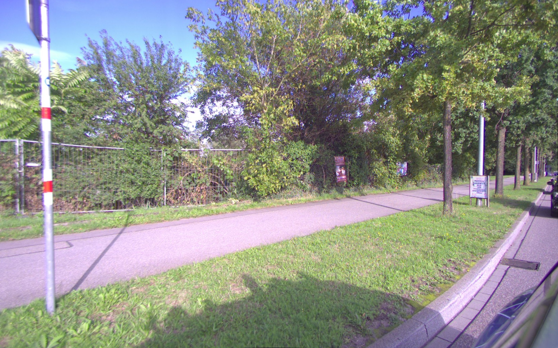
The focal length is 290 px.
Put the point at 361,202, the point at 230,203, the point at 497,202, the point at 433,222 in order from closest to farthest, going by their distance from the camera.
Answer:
the point at 433,222
the point at 230,203
the point at 361,202
the point at 497,202

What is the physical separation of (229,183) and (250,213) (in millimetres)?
2462

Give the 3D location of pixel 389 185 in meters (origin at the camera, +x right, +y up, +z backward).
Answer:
(6.68, -0.82, -16.87)

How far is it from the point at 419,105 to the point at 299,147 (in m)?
4.48

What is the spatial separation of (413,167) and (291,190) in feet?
43.1

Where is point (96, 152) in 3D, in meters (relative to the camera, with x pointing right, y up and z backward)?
(-5.33, 0.53, -8.60)

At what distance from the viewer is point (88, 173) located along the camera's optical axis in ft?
26.4

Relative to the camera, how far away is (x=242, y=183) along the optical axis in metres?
9.95

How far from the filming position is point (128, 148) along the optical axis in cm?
822

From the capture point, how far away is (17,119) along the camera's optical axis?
815cm

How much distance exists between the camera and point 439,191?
1757 cm

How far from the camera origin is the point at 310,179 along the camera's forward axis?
39.1ft

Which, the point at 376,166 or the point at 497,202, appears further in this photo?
the point at 376,166

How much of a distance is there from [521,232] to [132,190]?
34.9 ft

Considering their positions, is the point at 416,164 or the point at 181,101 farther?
the point at 416,164

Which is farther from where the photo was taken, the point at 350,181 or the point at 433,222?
the point at 350,181

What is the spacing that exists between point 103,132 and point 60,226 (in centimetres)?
349

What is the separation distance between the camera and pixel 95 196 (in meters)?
8.21

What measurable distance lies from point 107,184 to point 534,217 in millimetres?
13699

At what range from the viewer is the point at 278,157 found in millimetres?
10058

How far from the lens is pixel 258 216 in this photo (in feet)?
25.3

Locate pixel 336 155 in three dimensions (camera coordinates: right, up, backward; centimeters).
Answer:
(302, 74, -1410)

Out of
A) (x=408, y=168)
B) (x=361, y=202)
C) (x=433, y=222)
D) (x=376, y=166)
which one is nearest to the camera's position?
(x=433, y=222)
